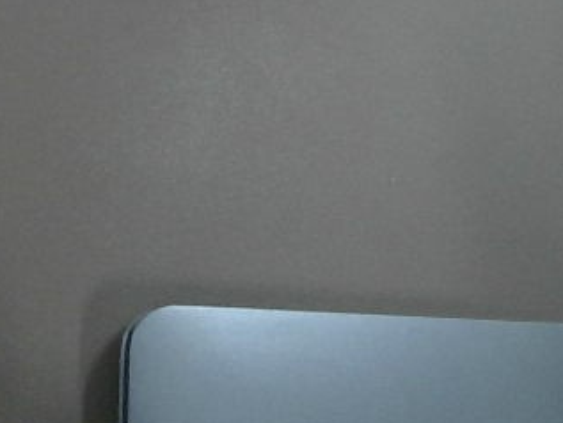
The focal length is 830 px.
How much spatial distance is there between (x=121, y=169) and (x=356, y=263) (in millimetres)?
72

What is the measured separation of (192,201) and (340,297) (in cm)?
4.9

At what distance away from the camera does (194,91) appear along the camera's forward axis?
228mm

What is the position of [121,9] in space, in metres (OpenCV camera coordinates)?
(-0.044, -0.056, 0.223)

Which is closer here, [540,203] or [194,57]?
[194,57]

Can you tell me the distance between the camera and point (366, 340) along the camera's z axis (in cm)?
22.3

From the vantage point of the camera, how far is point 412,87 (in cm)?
26.5

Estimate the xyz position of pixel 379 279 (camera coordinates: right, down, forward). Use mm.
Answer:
(27, 19, 240)

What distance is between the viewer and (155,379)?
0.20 m

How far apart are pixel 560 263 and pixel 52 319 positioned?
0.16 m

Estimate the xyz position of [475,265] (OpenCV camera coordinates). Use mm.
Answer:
(58, 16, 258)

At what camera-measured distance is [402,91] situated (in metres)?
0.26

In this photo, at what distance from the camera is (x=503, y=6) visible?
294mm

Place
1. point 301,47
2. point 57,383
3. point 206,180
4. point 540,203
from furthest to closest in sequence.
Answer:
point 540,203 > point 301,47 > point 206,180 > point 57,383

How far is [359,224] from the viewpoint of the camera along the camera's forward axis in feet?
0.79

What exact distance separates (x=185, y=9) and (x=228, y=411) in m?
0.11

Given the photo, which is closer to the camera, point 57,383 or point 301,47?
point 57,383

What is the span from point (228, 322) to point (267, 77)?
75mm

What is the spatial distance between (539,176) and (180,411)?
148 millimetres

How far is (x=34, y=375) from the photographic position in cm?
19.0

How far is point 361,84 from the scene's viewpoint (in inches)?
10.07

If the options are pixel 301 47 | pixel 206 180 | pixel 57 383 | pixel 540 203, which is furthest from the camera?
pixel 540 203

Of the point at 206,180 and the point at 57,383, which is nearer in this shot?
the point at 57,383
